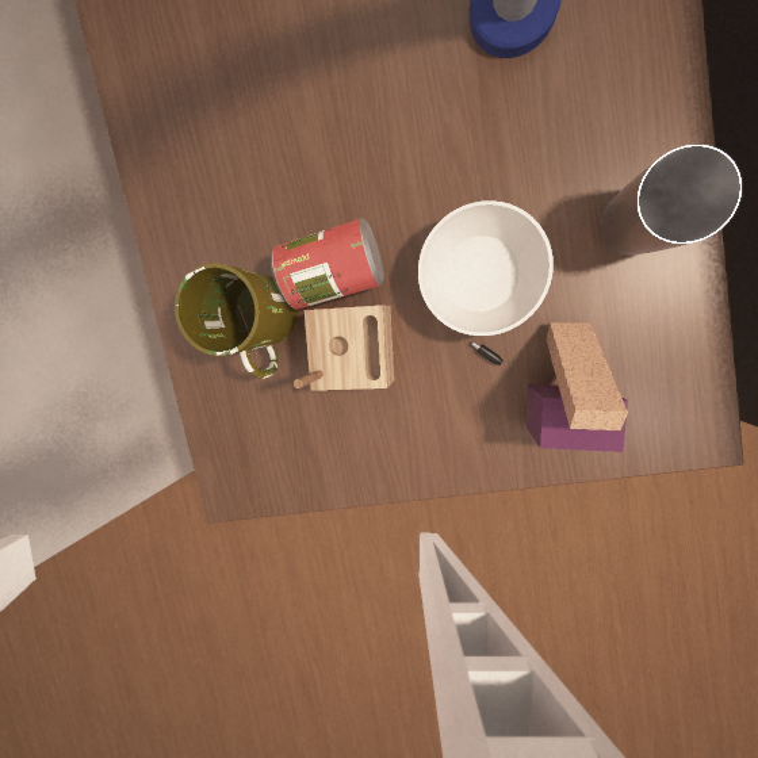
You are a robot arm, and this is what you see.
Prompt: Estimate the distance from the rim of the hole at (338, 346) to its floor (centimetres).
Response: 1.4

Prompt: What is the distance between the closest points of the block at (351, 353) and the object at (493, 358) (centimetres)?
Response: 9.4

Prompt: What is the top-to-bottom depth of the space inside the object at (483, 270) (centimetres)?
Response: 4.7

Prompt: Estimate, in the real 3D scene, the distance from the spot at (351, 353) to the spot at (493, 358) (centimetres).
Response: 16.4

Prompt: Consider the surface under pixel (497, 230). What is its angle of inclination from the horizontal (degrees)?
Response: 56

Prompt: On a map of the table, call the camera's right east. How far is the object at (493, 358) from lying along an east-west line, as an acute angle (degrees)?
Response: 34

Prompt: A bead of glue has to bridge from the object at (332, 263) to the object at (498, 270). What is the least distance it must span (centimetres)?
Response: 4.2

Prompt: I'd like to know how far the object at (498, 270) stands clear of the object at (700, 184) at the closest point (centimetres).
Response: 6.2

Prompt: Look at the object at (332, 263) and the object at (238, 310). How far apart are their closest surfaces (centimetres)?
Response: 0.5

